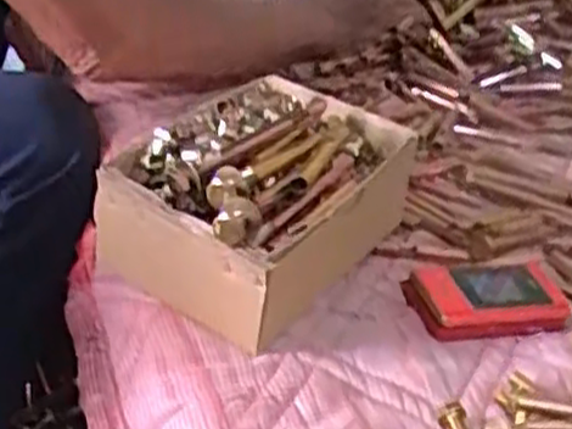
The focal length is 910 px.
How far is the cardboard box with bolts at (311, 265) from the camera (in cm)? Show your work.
Endpoints: (149, 296), (354, 107)
Actual size ≈ 18.1 cm
Apparent size = sqrt((354 - 149)^2 + (296 - 107)^2) = 279 px
Depth = focal length * actual size / apparent size = 910 * 18.1 / 279 = 59.0 cm
